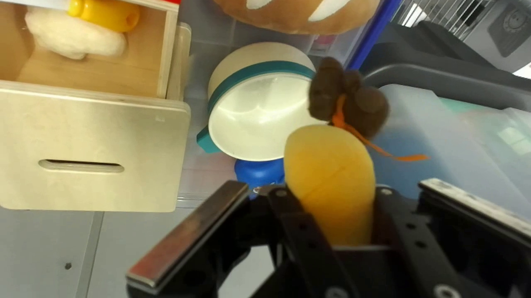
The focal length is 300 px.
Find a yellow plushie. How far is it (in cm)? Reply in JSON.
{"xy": [330, 165], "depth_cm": 13.4}
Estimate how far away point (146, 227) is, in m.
1.245
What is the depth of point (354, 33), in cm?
30.6
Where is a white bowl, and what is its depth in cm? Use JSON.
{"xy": [253, 120], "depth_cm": 36.2}
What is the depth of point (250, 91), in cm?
33.0
